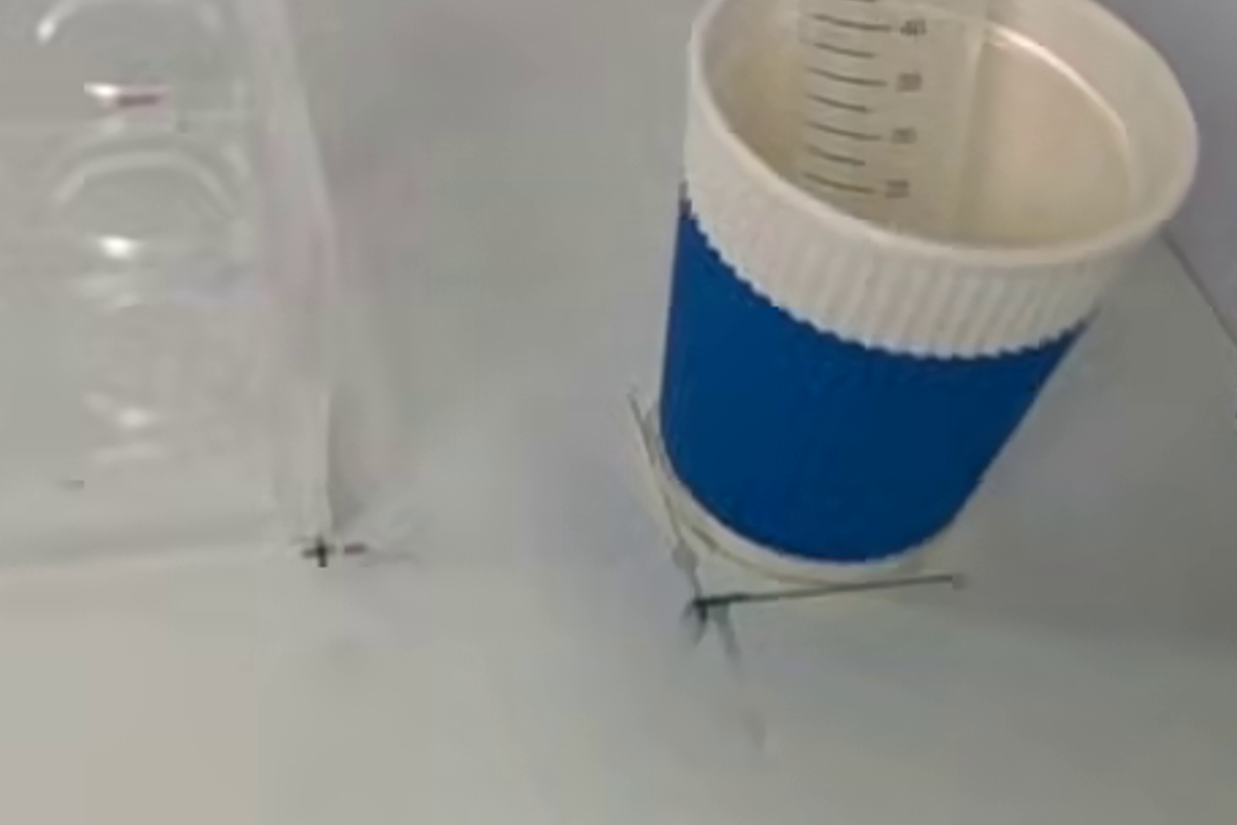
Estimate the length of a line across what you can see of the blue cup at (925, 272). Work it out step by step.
Physical size ≈ 6.6 cm
Edge pixels: (674, 251), (1106, 288)
Size in pixels = √((1106 - 674)² + (288 - 251)²) = 434 px
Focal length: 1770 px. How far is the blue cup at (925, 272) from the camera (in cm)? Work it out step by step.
Depth = focal length · physical size / size in pixels = 1770 · 6.6 / 434 = 26.9 cm
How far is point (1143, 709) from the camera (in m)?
0.306
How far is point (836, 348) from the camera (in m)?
0.265
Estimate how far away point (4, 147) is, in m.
0.307
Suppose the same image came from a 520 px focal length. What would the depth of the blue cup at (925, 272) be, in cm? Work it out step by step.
Depth = focal length · physical size / size in pixels = 520 · 6.6 / 434 = 7.9 cm
